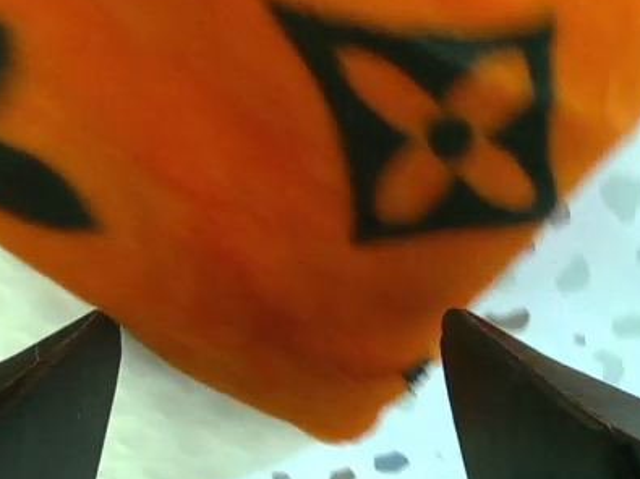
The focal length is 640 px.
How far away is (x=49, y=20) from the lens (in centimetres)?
12.3

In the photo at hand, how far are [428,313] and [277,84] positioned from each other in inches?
2.75

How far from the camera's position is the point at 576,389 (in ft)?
0.315

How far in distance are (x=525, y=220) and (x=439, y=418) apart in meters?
0.153

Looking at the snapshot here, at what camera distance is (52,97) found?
0.421 ft

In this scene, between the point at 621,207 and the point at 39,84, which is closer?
the point at 39,84

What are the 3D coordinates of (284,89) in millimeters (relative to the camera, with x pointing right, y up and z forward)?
(-8, 31, 134)

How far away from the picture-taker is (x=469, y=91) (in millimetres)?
139

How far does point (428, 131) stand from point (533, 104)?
0.024 metres

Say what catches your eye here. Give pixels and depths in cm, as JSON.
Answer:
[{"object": "pillowcase", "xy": [240, 44], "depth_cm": 12.9}]

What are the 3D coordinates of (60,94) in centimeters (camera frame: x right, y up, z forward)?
(-5.3, 3.0, 12.8)

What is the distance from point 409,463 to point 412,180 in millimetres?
190

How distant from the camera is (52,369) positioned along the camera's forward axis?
0.103 meters

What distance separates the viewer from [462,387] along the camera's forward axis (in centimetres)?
13.4

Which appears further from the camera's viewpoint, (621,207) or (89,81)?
(621,207)

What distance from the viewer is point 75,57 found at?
0.414 feet

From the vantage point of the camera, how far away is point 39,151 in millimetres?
133

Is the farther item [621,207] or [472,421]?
[621,207]
